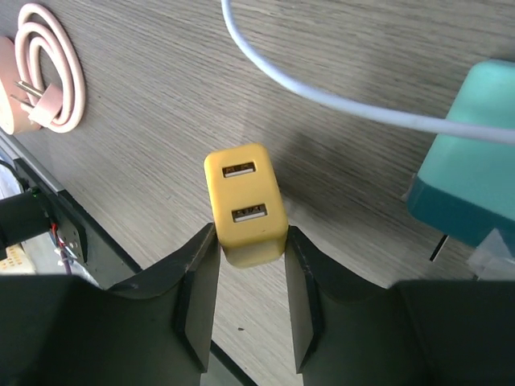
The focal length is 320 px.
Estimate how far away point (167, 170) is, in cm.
22.1
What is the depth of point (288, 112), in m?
0.140
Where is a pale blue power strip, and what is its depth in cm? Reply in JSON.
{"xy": [462, 193], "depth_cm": 8.2}
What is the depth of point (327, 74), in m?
0.122
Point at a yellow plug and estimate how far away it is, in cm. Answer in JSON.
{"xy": [249, 213], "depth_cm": 12.3}
